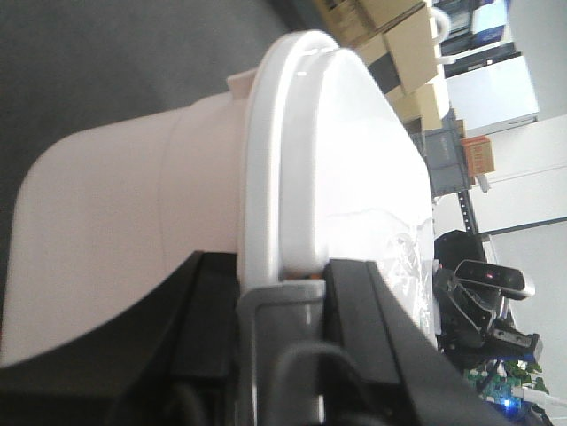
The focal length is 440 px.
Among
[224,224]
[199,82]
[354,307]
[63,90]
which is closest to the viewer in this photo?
[354,307]

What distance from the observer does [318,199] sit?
118 millimetres

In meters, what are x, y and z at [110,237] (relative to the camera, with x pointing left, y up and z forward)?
(0.065, -0.017, 0.175)

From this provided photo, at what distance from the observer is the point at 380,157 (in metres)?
0.209

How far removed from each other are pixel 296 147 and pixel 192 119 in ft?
0.257

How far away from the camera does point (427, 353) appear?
7.9 cm

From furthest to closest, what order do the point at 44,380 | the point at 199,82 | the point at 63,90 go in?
the point at 199,82, the point at 63,90, the point at 44,380

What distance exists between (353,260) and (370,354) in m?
0.037

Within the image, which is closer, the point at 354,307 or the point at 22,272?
the point at 354,307

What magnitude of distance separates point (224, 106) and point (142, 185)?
0.046 metres

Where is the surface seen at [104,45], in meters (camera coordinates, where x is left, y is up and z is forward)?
(0.155, 0.137, 0.405)

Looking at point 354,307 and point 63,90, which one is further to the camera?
point 63,90

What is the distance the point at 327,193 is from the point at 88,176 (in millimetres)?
111

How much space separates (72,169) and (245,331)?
13.9 centimetres

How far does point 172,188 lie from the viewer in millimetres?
168

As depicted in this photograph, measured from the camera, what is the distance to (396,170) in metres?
0.236

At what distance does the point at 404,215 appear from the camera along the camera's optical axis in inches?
9.63

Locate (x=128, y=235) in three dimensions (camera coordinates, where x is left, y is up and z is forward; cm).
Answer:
(5.7, -1.7, 17.3)

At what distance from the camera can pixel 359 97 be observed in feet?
0.582

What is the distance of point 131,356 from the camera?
71 mm

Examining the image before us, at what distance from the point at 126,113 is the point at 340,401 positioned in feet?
1.257

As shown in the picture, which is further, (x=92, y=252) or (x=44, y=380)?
(x=92, y=252)

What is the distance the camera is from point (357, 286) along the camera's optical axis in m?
0.098
